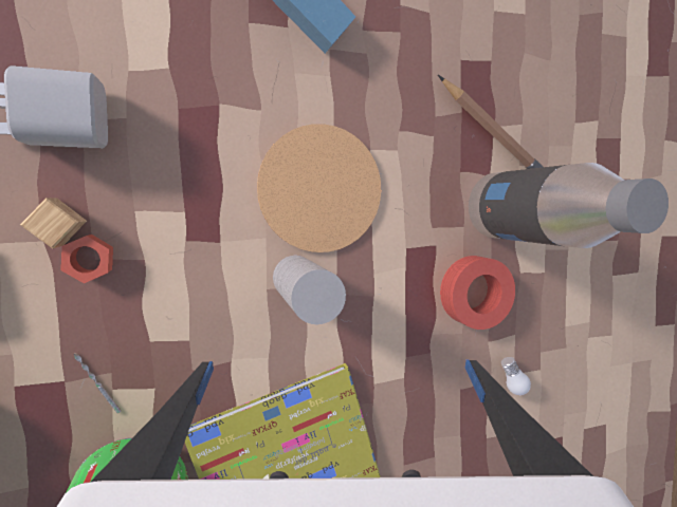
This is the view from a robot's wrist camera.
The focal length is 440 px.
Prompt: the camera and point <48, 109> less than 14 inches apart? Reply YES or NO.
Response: YES.

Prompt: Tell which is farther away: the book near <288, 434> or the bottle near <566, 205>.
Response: book

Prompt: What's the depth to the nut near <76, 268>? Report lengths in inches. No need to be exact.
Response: 11

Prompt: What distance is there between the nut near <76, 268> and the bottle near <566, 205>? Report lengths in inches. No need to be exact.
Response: 12

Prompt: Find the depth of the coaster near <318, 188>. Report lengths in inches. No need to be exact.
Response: 12

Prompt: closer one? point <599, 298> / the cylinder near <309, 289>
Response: cylinder near <309, 289>

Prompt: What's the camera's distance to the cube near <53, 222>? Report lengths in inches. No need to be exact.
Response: 10

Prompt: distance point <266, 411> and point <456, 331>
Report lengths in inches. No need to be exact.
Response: 7

